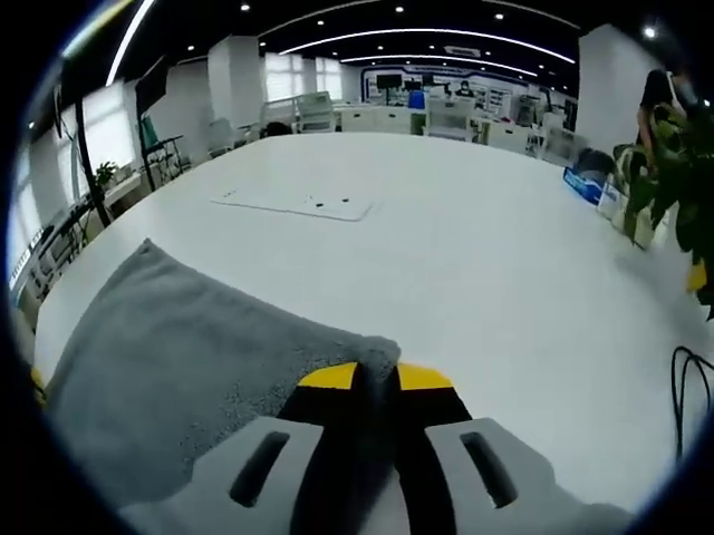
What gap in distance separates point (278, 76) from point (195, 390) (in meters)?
6.118

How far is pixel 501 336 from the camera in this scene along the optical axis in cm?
13.5

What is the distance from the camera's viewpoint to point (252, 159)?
553 millimetres

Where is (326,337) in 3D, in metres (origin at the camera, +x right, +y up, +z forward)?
(-0.026, -0.047, 0.140)

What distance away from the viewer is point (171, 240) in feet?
0.817

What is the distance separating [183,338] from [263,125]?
300.9 centimetres

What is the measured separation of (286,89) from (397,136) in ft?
18.070

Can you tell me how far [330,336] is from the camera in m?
0.140

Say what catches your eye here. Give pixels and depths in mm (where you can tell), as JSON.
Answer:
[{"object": "grey towel", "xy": [179, 373]}, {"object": "flat white power strip", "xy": [296, 203], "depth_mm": 297}, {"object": "white table", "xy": [469, 256], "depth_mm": 200}]

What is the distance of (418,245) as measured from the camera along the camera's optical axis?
21.5 cm

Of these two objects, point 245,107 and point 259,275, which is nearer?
point 259,275

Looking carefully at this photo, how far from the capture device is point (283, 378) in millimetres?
117

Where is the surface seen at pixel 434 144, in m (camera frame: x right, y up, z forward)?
(0.184, 0.325, 0.588)

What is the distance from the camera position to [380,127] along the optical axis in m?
2.245

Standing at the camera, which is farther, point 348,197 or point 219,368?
point 348,197

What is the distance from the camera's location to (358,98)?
5.249m

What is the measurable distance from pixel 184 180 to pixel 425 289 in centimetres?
73.5

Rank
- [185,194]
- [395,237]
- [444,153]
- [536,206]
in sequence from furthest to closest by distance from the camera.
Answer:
1. [444,153]
2. [185,194]
3. [536,206]
4. [395,237]
